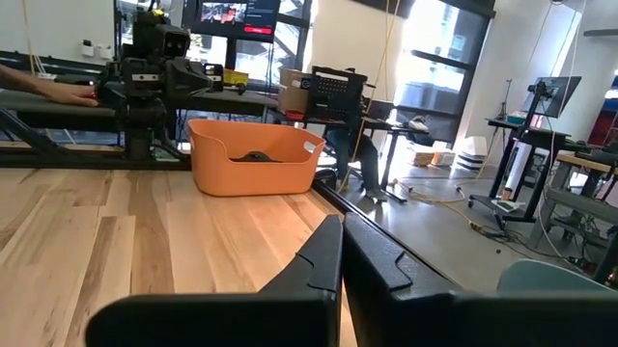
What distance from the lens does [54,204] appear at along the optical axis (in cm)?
47.3

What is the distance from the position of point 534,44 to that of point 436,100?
1.839 metres

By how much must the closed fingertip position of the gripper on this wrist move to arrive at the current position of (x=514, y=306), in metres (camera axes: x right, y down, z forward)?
(0.012, -0.004, -0.074)

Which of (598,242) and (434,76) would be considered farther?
(434,76)

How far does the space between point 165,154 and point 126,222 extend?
0.305m

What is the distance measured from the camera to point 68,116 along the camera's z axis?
2.696 ft

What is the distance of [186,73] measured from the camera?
1.674 ft

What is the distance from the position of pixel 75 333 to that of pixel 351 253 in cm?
31.5

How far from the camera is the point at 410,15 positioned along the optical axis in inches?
165.56

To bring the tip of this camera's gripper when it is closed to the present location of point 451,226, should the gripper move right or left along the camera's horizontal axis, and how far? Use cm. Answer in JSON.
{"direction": "right", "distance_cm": 124.7}

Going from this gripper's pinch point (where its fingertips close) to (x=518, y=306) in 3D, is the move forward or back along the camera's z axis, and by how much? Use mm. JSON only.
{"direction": "back", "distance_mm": 74}

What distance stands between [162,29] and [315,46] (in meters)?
3.423

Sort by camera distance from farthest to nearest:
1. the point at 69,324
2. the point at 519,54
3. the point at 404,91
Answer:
the point at 519,54, the point at 404,91, the point at 69,324

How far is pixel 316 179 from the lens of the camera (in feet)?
2.401

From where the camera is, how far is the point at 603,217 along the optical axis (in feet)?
7.574

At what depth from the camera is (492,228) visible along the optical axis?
9.724 ft

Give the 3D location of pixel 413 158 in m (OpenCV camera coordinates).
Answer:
(1.478, -0.225, 4.683)

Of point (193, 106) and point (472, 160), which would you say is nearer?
point (193, 106)

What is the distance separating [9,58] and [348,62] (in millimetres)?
3210

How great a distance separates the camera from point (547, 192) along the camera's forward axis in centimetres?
271.6

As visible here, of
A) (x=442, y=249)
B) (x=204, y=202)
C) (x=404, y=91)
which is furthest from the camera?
(x=404, y=91)

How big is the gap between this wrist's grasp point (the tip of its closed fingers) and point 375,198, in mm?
3200

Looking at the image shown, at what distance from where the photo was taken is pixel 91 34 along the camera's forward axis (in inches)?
102.22

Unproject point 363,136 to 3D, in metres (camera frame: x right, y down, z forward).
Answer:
(0.492, -0.376, 3.167)

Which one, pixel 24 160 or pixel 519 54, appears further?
pixel 519 54

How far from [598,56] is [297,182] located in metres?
5.879

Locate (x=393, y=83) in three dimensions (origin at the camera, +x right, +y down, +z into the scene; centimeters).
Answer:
(110.5, -126.8, 439.7)
